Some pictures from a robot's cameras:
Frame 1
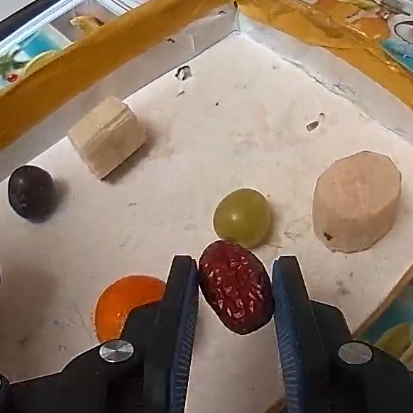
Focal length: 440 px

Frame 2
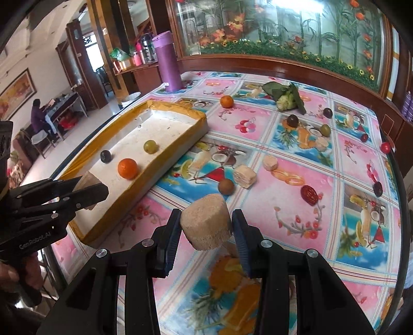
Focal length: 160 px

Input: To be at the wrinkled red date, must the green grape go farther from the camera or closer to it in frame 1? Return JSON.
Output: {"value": "closer"}
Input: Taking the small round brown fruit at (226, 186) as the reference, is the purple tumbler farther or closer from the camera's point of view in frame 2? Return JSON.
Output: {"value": "farther"}
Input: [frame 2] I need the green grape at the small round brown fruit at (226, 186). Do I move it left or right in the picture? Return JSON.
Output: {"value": "right"}
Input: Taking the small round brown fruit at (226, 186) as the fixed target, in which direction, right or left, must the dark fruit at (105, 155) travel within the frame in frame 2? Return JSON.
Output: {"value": "right"}
